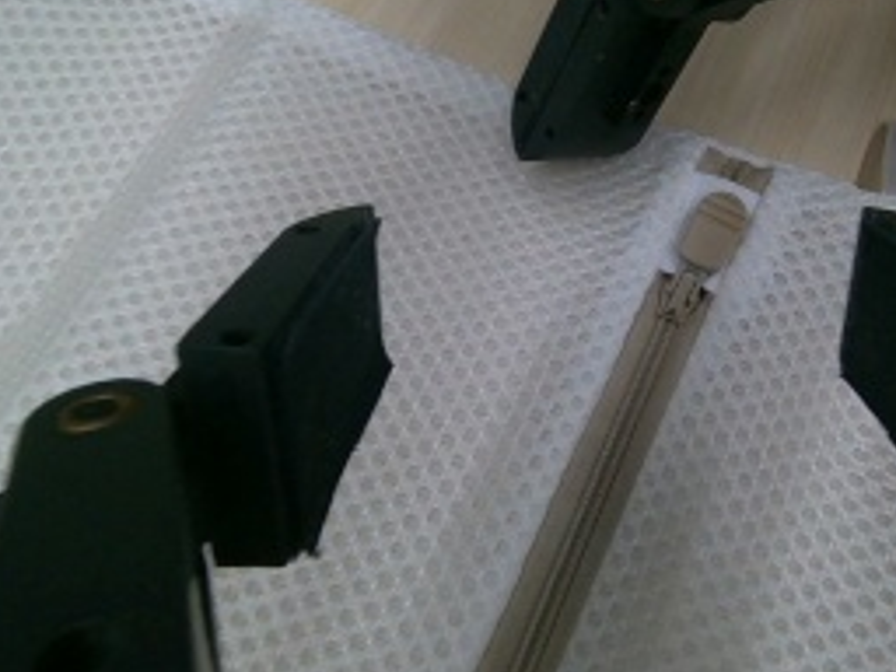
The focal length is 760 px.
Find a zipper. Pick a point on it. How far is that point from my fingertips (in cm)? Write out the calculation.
Where the fingertips would meet: pixel (631, 273), depth: about 11.2 cm
Zipper: pixel (565, 554), depth: about 13.7 cm
Forward = object depth - fingertip depth = 13.7 - 11.2 = 2.5 cm
Right of the fingertips: about -1.0 cm
Down from the fingertips: about 5.1 cm
Straight-line distance = sqrt(forward^2 + right^2 + down^2) = sqrt(2.5^2 + (-1.0)^2 + 5.1^2) = 5.8 cm
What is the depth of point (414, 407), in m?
0.146
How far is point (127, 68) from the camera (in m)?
0.175
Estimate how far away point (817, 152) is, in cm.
17.5
